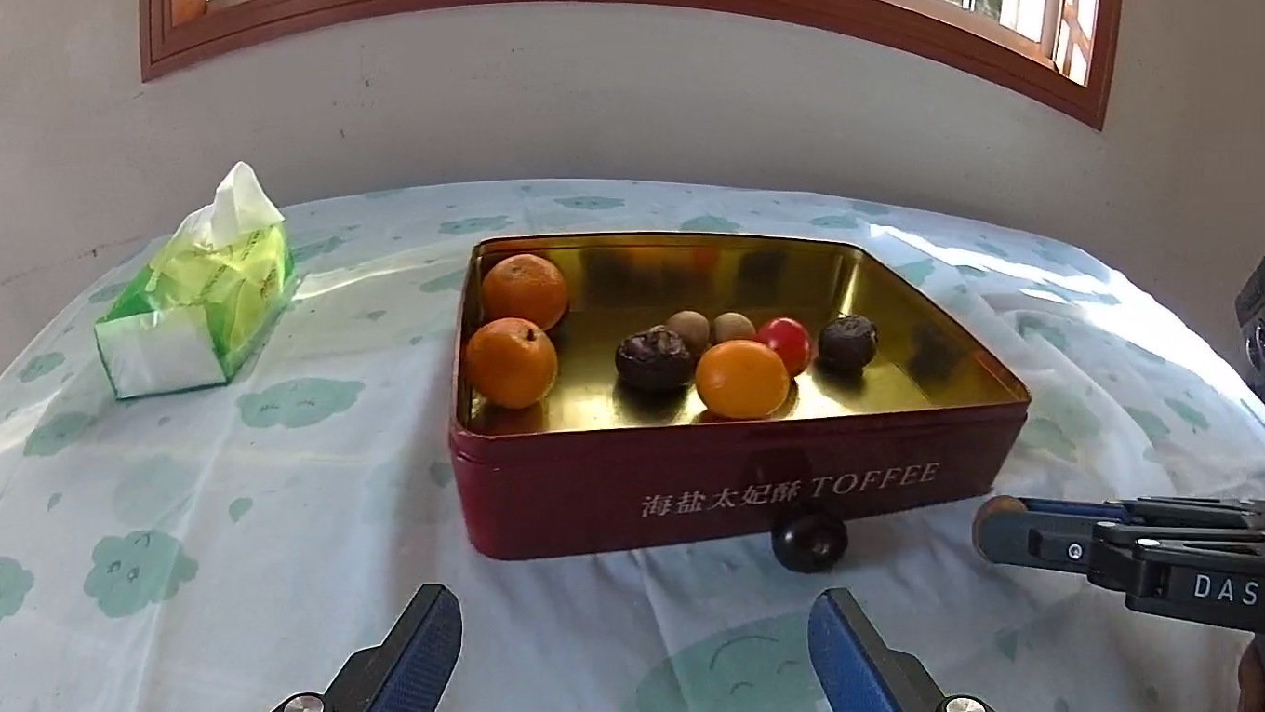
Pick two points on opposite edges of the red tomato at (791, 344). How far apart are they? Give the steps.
True span ≈ 2.8 cm
Endpoints: (772, 321), (808, 365)
Span in the image = √((808 − 772)² + (365 − 321)²) = 57 px
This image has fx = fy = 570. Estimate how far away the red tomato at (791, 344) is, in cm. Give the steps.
Depth = focal length × true span ÷ span in the image = 570 × 2.8 ÷ 57 = 28.0 cm
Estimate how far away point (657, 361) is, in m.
0.26
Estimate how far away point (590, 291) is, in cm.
32.2
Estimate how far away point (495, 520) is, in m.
0.18
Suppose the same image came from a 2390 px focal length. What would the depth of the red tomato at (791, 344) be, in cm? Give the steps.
Depth = focal length × true span ÷ span in the image = 2390 × 2.8 ÷ 57 = 117.4 cm
